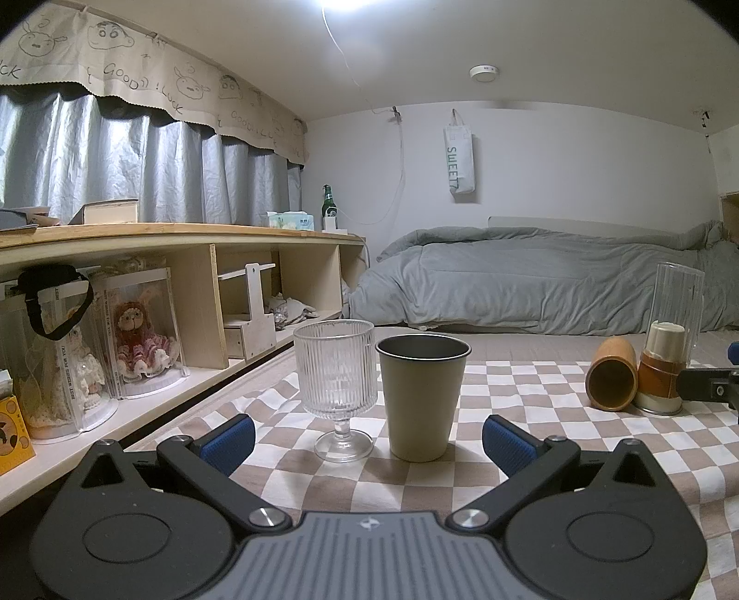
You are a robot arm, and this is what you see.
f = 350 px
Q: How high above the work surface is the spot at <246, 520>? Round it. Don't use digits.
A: Six inches.
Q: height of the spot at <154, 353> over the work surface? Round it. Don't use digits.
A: Two inches.
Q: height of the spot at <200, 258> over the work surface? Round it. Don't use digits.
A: Eight inches.
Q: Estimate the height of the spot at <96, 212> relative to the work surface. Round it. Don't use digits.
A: Twelve inches.
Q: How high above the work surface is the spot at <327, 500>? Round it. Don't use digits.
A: Zero inches.
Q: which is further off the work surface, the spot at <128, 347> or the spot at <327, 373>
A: The spot at <327, 373>.
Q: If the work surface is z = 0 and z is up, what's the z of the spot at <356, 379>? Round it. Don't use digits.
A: Three inches.
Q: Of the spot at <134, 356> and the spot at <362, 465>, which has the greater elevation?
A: The spot at <134, 356>.
